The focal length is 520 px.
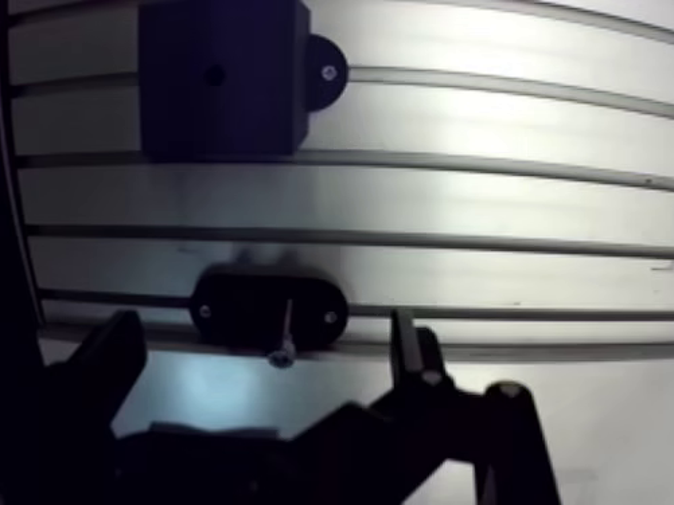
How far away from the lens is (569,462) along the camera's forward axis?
0.365 metres

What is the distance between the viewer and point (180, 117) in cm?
22.6

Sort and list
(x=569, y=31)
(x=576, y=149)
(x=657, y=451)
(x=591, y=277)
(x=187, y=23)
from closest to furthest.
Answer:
1. (x=187, y=23)
2. (x=569, y=31)
3. (x=576, y=149)
4. (x=591, y=277)
5. (x=657, y=451)

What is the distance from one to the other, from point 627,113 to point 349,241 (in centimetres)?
19.8

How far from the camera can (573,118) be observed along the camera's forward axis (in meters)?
0.284

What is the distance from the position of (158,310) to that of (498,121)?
0.256m

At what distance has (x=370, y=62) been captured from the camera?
10.99 inches

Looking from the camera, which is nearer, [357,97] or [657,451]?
[357,97]

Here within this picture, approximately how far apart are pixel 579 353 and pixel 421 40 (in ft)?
0.784

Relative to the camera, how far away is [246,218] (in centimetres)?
31.5

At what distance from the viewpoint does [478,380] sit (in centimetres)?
33.8

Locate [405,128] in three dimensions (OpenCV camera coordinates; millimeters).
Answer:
(40, -72, 293)

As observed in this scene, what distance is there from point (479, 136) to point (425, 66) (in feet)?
0.172

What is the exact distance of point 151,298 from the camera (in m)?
0.345

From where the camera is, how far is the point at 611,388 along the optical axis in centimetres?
34.0

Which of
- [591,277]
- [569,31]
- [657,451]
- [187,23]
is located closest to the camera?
[187,23]

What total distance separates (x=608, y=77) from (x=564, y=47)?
3.5 cm

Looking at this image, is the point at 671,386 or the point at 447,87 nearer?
the point at 447,87

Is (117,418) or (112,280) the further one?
(117,418)

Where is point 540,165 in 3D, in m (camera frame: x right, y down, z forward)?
(0.126, -0.055, 0.301)

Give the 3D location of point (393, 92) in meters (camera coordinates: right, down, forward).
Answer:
(0.032, -0.092, 0.286)

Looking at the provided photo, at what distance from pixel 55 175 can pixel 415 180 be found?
0.778ft

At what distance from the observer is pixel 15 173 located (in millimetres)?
310
